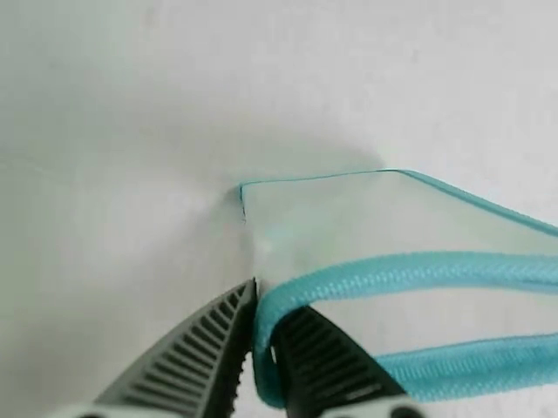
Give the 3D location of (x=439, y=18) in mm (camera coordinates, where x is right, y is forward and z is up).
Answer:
(126, 311, 152)

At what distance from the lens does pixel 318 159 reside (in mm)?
298

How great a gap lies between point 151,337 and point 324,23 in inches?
10.57

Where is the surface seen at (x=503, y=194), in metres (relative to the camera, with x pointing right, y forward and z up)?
(0.170, 0.301, 0.013)

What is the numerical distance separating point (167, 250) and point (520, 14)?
0.333 metres

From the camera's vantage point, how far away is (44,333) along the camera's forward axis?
27.7 centimetres

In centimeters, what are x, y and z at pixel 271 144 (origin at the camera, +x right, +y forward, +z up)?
(-0.6, 29.7, 5.0)

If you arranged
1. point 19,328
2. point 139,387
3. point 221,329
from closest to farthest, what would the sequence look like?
point 139,387 < point 221,329 < point 19,328

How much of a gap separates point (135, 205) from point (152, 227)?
0.79 inches

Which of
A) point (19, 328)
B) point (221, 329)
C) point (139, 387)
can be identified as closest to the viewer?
point (139, 387)

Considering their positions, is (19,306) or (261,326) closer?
(261,326)

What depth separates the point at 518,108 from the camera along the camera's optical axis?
0.308 meters

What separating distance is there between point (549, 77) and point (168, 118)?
300mm

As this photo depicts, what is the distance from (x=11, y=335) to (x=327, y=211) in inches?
9.32

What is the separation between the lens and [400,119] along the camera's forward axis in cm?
30.3

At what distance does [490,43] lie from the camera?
0.311 meters

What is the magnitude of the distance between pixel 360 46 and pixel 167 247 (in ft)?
0.695

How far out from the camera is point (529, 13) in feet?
1.035

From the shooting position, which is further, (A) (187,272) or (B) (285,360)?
(A) (187,272)

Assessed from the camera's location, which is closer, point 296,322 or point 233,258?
point 296,322

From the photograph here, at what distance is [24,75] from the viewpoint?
0.966 feet

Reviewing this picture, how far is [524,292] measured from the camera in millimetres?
268

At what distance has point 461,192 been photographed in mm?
289
